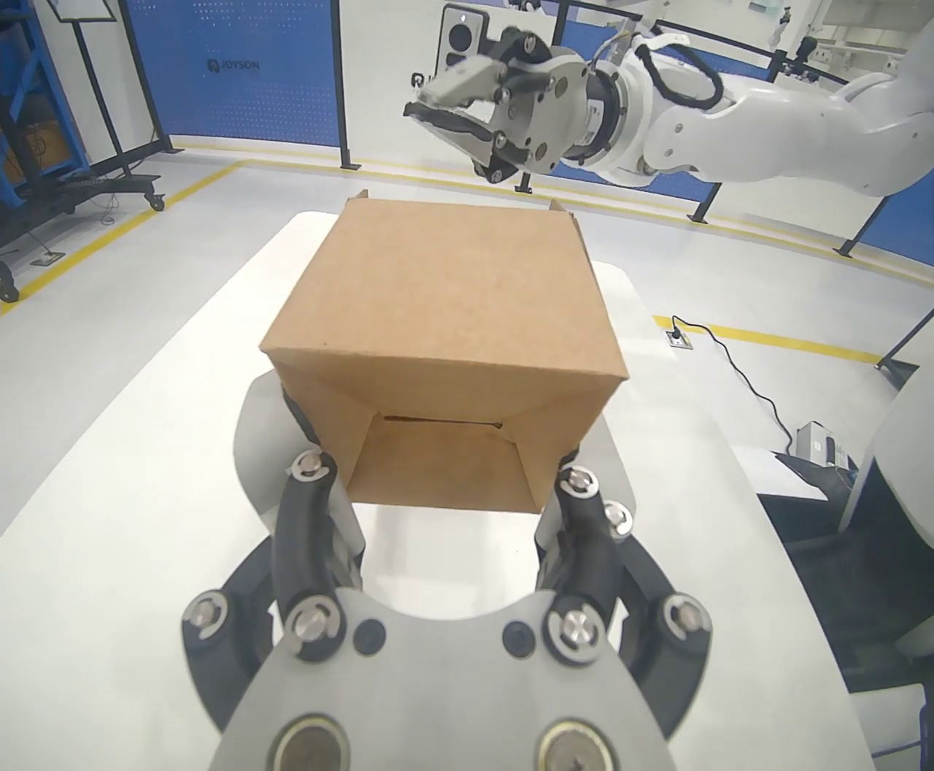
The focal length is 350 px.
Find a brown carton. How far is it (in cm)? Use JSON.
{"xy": [446, 349], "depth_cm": 7.6}
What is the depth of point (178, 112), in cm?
254.2
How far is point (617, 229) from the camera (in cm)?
245.7
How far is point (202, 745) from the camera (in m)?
0.155
